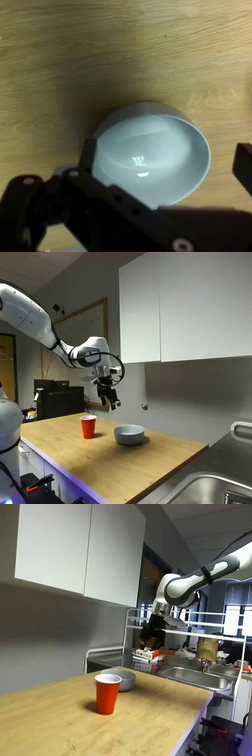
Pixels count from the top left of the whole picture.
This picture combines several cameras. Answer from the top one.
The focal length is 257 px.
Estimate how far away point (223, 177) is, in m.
0.472
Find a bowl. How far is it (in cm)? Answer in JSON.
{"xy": [154, 150], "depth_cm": 42.0}
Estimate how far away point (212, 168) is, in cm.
45.8
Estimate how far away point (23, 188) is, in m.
0.103
